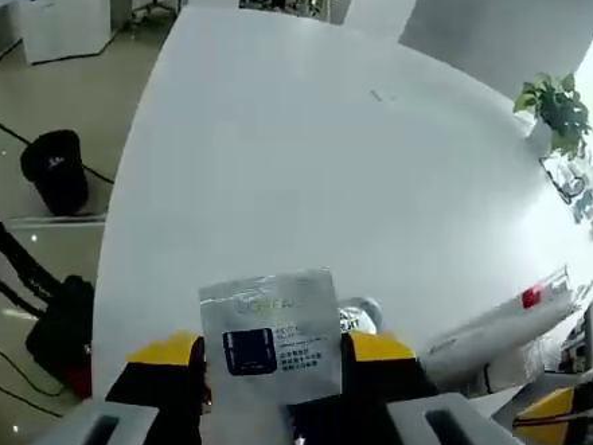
<question>Can you tell me whether the smooth white table at (334, 175) or pixel (323, 238) is closer to the camera?
A: pixel (323, 238) B: the smooth white table at (334, 175)</question>
<answer>A</answer>
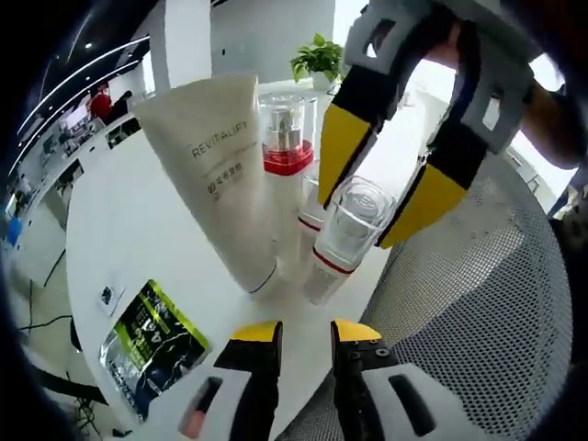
<question>Can you tell me whether the red collar at (288, 162) or pixel (362, 245) is closer to the camera?
A: pixel (362, 245) B: the red collar at (288, 162)</question>
<answer>A</answer>
